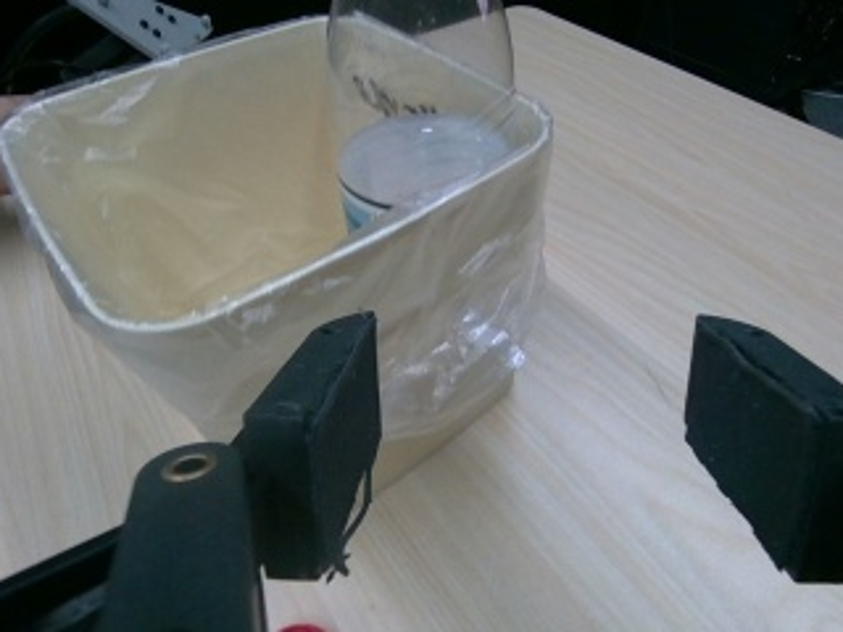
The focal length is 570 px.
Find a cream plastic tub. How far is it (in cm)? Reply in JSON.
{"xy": [172, 175], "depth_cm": 26.1}
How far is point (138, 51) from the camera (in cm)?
32.3
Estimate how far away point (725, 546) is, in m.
0.242
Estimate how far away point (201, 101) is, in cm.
25.4
